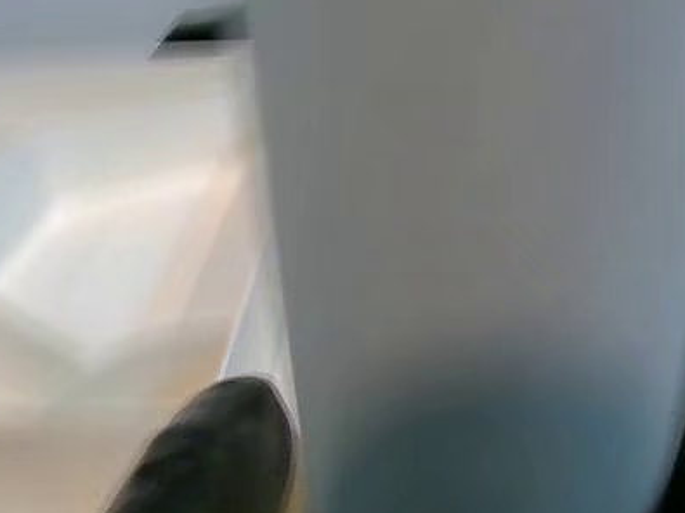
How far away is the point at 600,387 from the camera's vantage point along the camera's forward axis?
0.171 feet

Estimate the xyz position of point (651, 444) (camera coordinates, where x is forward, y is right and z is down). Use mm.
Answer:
(56, 26, 16)

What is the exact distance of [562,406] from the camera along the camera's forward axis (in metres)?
0.052

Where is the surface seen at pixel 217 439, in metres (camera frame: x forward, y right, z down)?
(0.075, -0.013, 0.020)

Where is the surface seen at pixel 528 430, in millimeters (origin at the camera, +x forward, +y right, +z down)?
(53, 14, 13)

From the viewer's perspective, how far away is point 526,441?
0.173 ft

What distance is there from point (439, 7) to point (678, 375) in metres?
0.035

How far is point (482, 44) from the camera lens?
4.5 cm

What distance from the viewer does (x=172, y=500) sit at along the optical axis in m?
0.066

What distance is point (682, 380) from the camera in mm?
56

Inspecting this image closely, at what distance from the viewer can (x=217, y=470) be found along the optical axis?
7.1 centimetres

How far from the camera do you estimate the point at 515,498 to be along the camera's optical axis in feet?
0.179

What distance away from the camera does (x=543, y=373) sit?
0.051m
